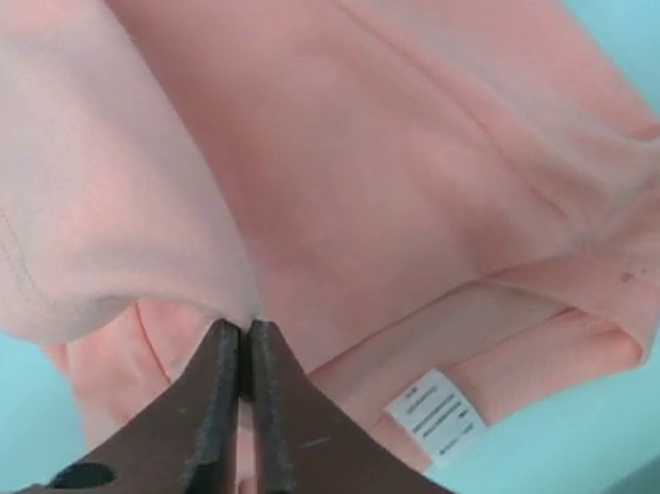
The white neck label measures 3 centimetres across.
